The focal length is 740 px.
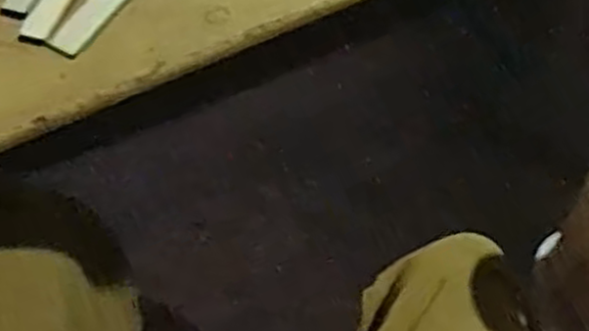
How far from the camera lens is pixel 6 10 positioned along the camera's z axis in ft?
1.317

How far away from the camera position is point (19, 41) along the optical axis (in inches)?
15.68

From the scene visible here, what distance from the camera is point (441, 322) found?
0.538 m

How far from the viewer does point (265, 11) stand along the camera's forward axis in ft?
1.271

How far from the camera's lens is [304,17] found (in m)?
0.386

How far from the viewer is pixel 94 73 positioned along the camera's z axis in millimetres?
381

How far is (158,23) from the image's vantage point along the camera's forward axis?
397 mm
